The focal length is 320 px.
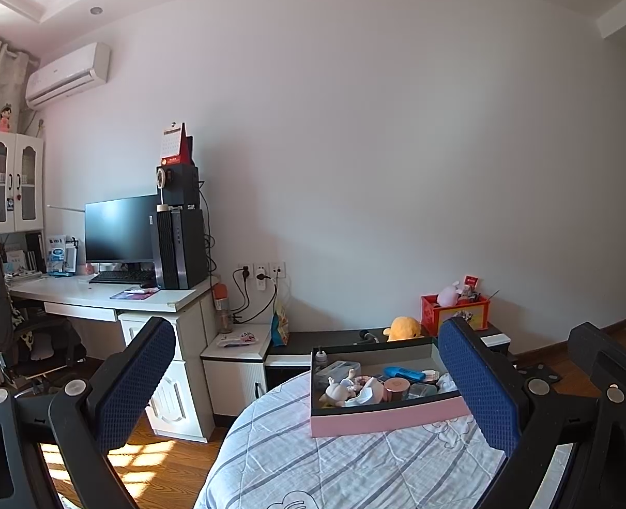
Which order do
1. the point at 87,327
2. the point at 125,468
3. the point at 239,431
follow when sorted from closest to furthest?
the point at 239,431 → the point at 125,468 → the point at 87,327

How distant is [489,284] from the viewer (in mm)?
1651

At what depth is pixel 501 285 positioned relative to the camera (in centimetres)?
164.8

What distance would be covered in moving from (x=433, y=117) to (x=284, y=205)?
96.6cm

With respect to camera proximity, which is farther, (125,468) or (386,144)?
(386,144)

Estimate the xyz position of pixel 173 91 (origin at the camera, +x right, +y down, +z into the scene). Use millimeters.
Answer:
(-838, -961, 1594)

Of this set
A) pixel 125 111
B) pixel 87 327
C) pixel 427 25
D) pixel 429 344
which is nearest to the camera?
pixel 429 344

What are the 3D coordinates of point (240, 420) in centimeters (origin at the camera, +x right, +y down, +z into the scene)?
(-12.6, 29.7, 50.1)

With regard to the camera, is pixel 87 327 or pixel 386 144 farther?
pixel 87 327

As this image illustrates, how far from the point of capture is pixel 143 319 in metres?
1.175

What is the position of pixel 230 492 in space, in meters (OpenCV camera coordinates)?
(-0.105, 0.322, 0.328)

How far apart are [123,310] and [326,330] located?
3.413 feet

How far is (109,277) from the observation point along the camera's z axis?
1.556 meters

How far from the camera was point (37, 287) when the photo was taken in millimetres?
1338

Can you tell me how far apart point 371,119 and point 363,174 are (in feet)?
0.999

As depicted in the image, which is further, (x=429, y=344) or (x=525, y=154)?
(x=525, y=154)

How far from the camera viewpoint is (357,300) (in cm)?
168.8

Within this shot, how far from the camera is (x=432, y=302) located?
5.305ft

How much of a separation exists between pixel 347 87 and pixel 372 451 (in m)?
1.668

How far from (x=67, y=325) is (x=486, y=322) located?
7.335 feet

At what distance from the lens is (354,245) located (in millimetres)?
1655

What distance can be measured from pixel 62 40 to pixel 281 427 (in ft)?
9.698

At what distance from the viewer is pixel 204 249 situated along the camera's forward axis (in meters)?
1.604
